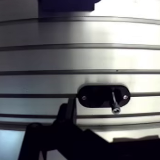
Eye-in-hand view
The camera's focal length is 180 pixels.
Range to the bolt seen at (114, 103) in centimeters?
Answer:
31.7 cm.
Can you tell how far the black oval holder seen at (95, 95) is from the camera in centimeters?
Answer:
34.5 cm.
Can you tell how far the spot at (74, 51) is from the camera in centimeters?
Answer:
32.5 cm.
